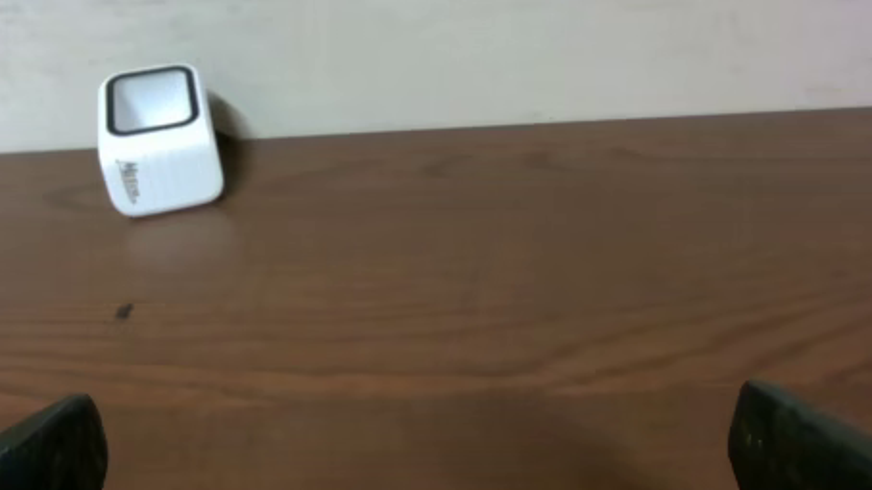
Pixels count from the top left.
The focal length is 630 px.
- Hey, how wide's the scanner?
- 0.086 meters
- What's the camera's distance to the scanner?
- 0.474 meters
